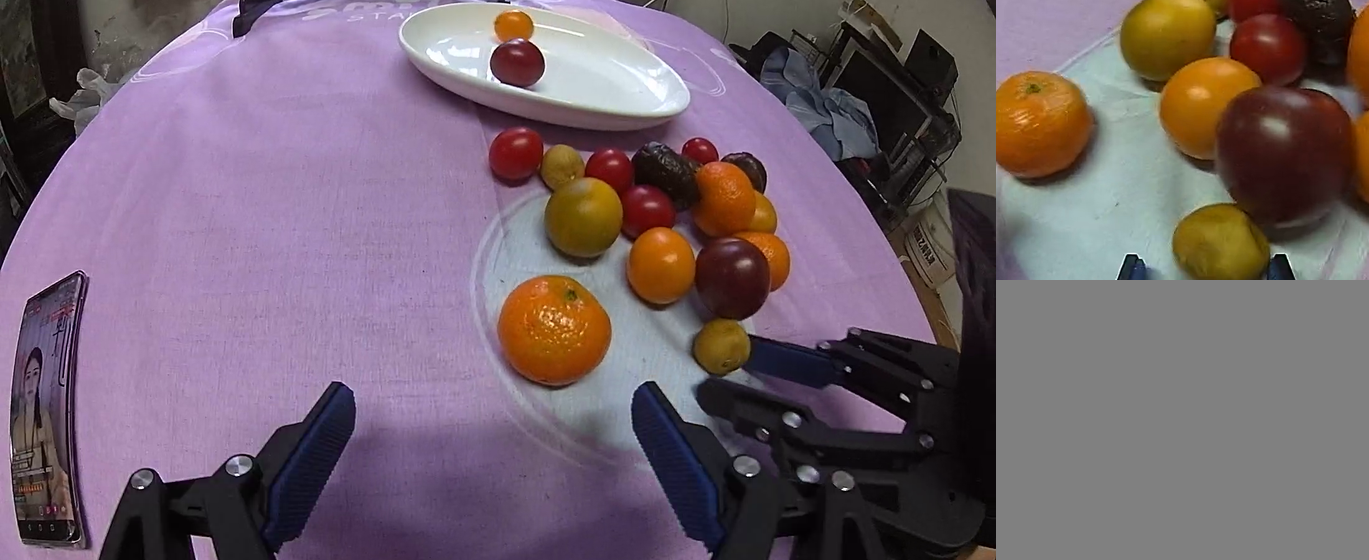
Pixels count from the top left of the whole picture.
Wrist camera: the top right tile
width of the large dark plum seen at (1284, 155) in scene (cm):
3.8
the small yellow-green fruit seen at (1220, 247) camera distance (cm):
11.4
